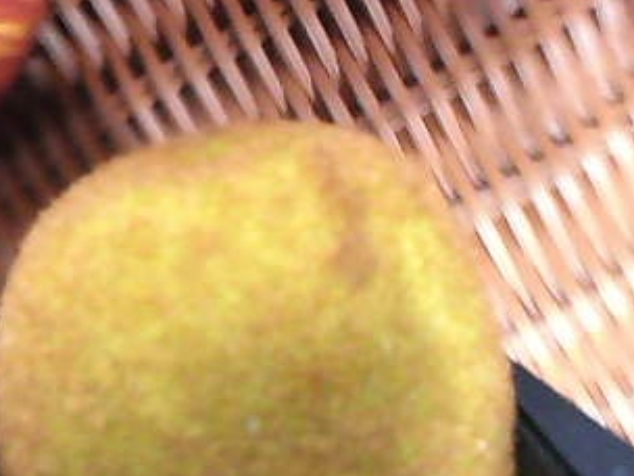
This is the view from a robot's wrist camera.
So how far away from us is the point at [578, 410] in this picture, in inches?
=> 4.2 inches
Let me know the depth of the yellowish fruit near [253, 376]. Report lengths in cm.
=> 8.5 centimetres
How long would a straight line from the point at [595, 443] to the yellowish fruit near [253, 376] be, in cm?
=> 3.7 centimetres
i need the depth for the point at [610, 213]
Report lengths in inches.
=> 6.6 inches
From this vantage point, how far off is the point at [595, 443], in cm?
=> 9.9 centimetres
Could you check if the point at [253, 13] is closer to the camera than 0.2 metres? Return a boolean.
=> true
